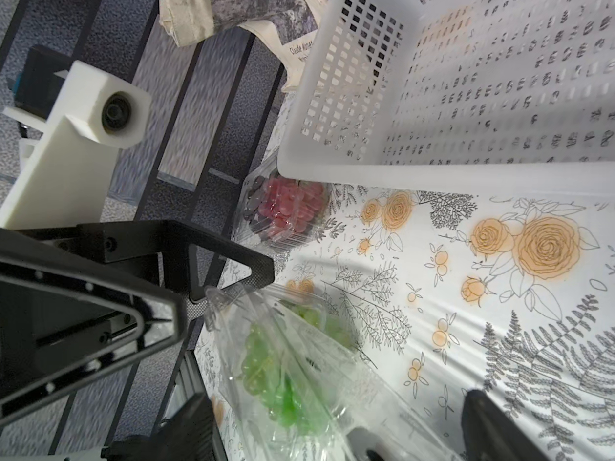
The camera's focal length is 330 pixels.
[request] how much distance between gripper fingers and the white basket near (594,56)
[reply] 26.9 cm
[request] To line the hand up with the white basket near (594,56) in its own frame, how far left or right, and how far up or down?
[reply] right 17.6 cm, then up 8.3 cm
